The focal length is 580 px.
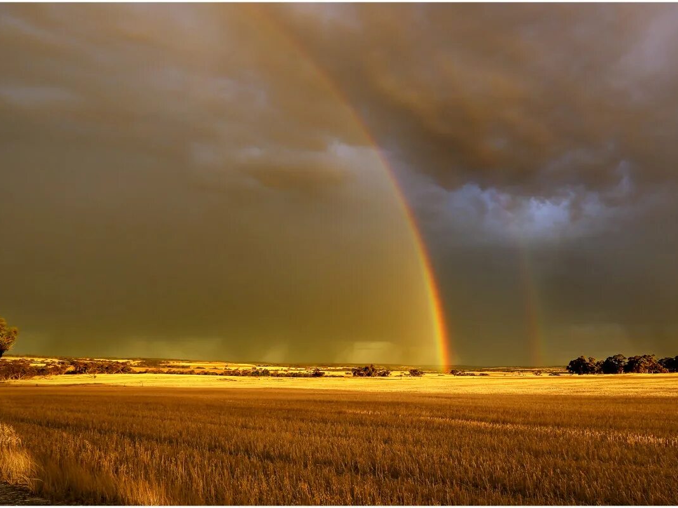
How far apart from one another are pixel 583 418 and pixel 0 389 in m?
71.7

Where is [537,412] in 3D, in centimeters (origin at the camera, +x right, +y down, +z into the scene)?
(1093, 874, 3094)

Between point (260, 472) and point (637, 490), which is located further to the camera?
point (260, 472)

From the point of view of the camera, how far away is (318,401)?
45009mm

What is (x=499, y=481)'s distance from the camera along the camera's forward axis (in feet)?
40.6

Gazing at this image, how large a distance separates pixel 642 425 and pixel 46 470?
2142 cm

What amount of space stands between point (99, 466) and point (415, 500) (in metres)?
8.18

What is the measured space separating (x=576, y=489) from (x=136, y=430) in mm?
17881

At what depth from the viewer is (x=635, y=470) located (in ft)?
42.4

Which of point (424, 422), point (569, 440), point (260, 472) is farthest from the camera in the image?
point (424, 422)

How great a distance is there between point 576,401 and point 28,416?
35.3 m

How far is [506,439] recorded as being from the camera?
62.8 feet

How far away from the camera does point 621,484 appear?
11.5 meters

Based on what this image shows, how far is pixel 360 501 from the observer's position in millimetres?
10981

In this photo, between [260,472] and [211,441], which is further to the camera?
[211,441]

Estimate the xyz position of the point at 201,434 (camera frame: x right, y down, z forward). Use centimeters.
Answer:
(-502, 671, 2197)

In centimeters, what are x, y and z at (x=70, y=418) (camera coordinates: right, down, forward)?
(-1307, 807, 2967)

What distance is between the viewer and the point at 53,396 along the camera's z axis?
5478 centimetres

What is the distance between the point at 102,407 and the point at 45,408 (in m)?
3.15

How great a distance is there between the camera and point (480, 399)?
1772 inches

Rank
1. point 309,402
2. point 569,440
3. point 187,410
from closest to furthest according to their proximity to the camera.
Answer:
point 569,440 → point 187,410 → point 309,402

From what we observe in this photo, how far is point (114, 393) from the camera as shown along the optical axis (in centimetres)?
6278

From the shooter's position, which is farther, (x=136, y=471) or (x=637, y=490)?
(x=136, y=471)
